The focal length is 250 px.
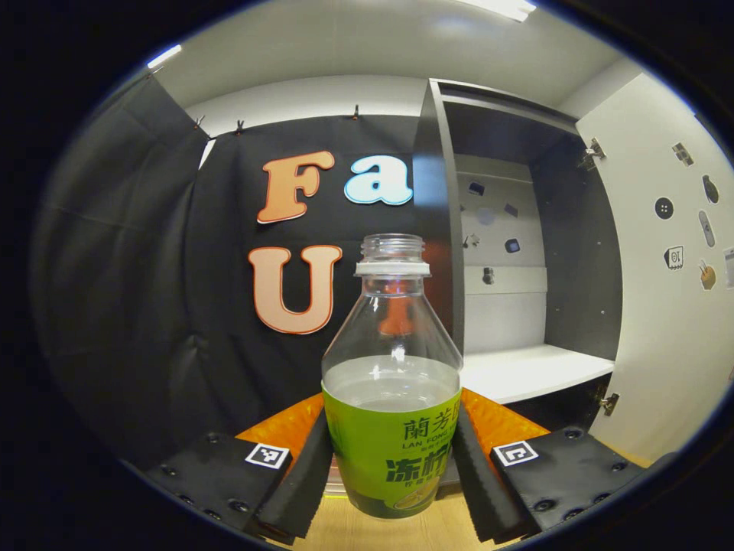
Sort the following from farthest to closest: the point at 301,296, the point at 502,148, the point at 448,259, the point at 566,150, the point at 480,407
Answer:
the point at 301,296 > the point at 502,148 > the point at 566,150 > the point at 448,259 > the point at 480,407

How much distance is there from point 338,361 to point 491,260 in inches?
22.75

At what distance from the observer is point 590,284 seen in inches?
14.43

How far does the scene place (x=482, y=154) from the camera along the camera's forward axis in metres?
0.574

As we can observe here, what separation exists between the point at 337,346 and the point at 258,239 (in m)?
0.760

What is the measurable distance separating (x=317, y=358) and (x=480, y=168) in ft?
2.737

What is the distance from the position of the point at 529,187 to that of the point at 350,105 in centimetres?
92.4

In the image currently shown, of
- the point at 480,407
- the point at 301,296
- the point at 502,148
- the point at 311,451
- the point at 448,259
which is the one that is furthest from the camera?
the point at 301,296

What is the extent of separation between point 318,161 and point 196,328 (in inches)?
31.81

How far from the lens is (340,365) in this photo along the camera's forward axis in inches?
3.85

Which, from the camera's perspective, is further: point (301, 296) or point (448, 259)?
point (301, 296)

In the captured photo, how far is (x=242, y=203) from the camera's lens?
77.8 centimetres

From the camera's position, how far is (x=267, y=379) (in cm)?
76.3

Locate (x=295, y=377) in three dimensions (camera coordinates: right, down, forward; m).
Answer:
(-0.253, 0.394, 0.749)

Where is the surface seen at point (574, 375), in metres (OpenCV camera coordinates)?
(0.346, 0.196, 0.268)

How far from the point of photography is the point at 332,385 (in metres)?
0.096

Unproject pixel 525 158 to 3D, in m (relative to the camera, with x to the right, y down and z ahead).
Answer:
(0.460, -0.400, 0.534)

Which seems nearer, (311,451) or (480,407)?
(311,451)

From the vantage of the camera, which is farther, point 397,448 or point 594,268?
point 594,268

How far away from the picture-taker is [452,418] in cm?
8.9

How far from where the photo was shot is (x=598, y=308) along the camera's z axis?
33.6cm

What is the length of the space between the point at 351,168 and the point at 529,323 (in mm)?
796

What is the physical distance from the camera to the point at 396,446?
0.078 meters
